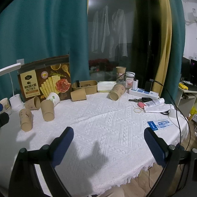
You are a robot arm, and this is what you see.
Depth-wise, of the power strip near [143, 92] and the spot at pixel [110, 116], the nearer is the spot at pixel [110, 116].
Depth-wise, the spot at pixel [140, 106] exceeds the spot at pixel [41, 141] by 0.166 m.
The segment joining the power strip near [143, 92] and the spot at pixel [41, 141] has a length of 0.598 m.
The estimated depth of the spot at pixel [90, 119] from the camera is 0.388 m.
From where the picture was taken, the spot at pixel [94, 30] is about 0.886 m away.
The spot at pixel [155, 88] lies at roughly 0.857 m from the camera.
